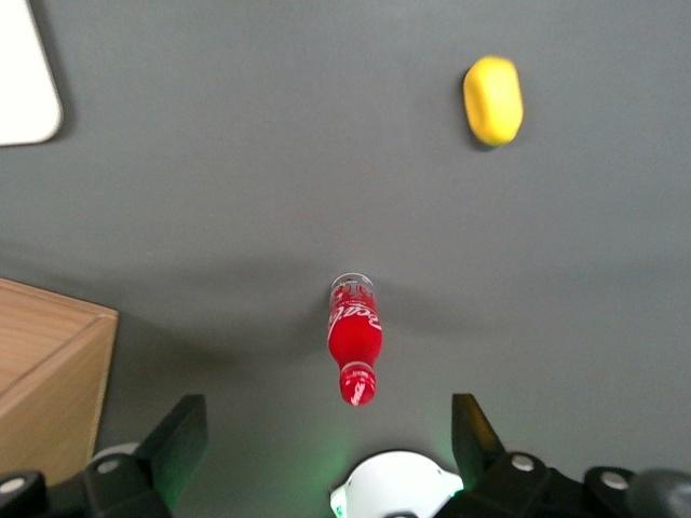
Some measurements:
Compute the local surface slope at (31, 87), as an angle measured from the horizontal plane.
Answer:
Approximately 1°.
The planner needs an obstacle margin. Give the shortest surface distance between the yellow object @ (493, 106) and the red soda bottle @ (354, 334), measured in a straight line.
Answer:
Approximately 18.6 cm.
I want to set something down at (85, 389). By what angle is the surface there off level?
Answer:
Approximately 86°.
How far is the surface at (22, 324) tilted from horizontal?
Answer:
Approximately 86°.
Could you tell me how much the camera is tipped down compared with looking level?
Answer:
Approximately 71°.
